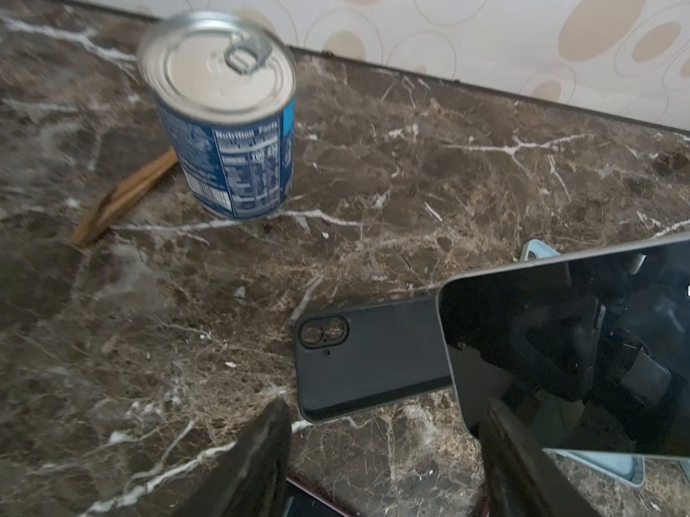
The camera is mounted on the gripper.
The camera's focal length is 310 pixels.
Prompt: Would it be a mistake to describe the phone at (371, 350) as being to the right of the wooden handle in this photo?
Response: No.

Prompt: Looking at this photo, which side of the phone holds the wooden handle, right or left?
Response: Left.

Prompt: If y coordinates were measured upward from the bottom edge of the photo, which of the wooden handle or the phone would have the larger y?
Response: The wooden handle.

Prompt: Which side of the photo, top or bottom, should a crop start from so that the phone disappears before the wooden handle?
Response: Bottom.

